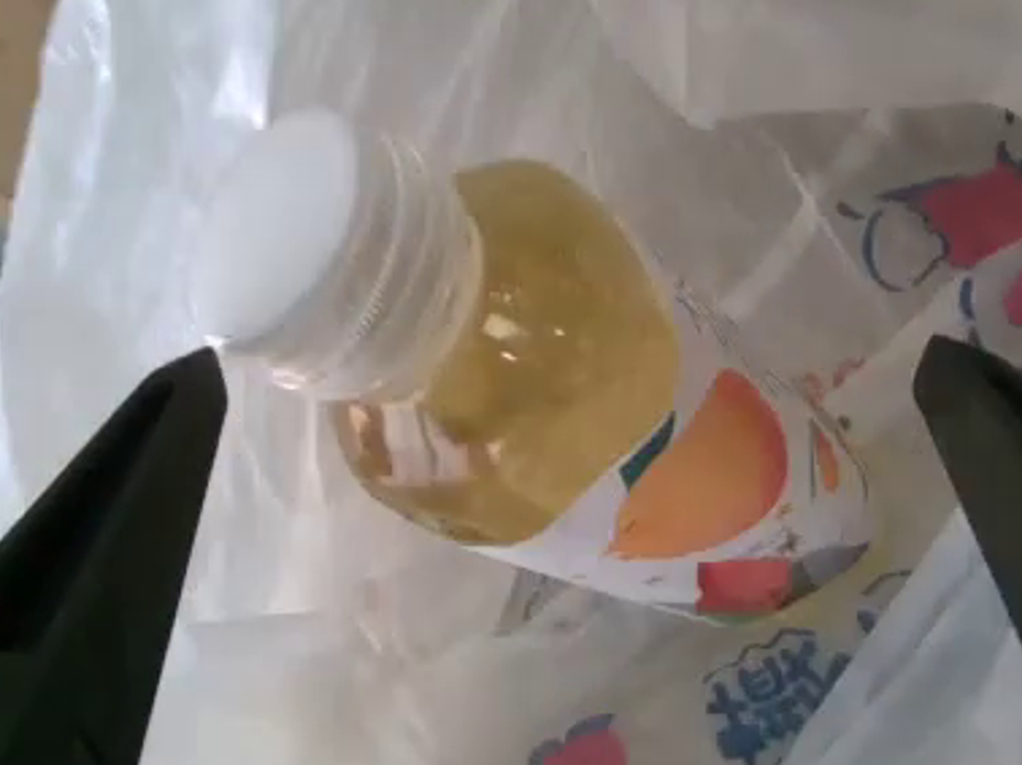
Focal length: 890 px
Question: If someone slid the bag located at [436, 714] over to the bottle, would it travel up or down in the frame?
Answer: Up

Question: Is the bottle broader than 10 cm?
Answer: No

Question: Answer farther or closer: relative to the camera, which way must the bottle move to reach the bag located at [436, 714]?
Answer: Farther

